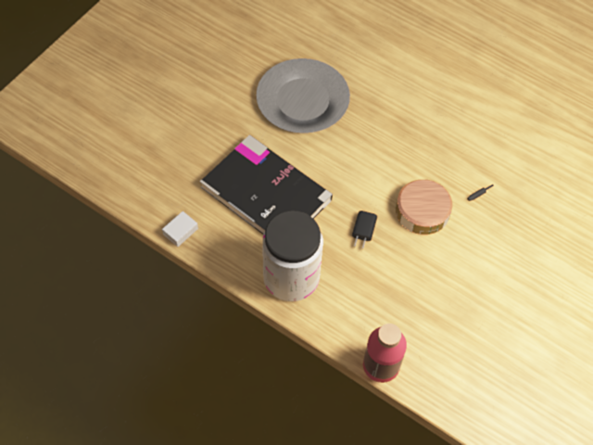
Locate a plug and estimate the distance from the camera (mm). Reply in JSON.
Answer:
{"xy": [364, 226], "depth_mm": 1416}

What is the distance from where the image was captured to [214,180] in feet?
4.758

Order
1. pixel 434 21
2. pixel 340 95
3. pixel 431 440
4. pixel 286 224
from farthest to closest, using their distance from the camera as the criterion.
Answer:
pixel 431 440
pixel 434 21
pixel 340 95
pixel 286 224

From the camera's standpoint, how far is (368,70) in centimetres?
159.1

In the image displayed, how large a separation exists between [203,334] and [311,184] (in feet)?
2.767

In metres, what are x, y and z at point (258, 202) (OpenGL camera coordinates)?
(-0.058, 0.031, -1.432)

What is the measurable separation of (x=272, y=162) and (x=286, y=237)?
232 millimetres

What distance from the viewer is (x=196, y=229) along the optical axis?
1.425m

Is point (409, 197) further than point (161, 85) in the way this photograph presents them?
No

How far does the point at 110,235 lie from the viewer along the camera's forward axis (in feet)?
7.601

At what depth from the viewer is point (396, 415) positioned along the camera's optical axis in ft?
6.886

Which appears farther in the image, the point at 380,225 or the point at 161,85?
the point at 161,85

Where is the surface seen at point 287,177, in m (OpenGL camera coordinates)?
(-0.014, 0.071, -1.456)

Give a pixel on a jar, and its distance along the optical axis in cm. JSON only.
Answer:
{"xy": [292, 255], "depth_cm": 125.6}

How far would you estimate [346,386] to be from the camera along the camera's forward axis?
2132 mm

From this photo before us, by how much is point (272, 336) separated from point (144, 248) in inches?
15.73

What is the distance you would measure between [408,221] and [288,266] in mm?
238

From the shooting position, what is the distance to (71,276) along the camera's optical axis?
225.8 cm

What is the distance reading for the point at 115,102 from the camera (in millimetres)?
1546
